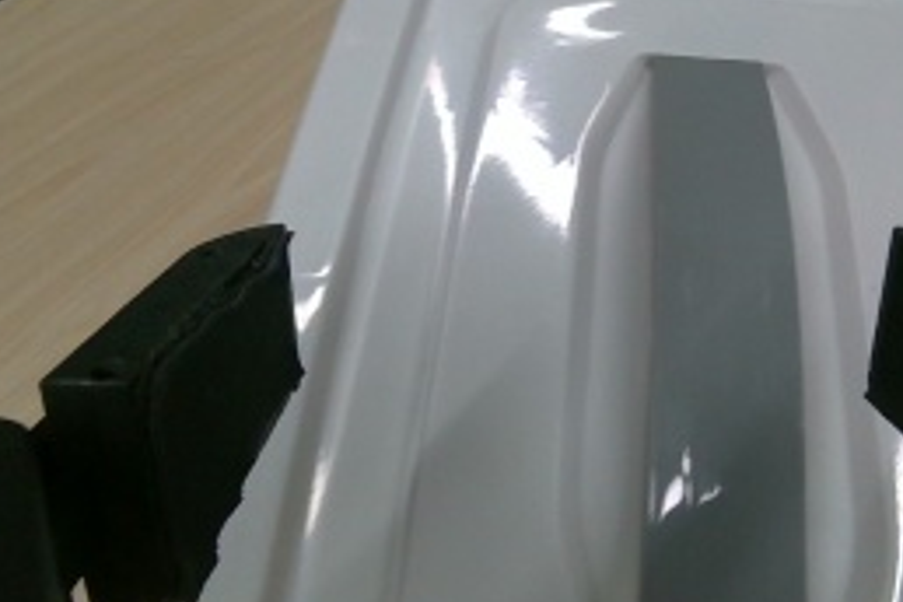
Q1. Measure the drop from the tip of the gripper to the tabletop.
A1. 15.9 cm

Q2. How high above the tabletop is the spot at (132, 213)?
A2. 0.0 cm

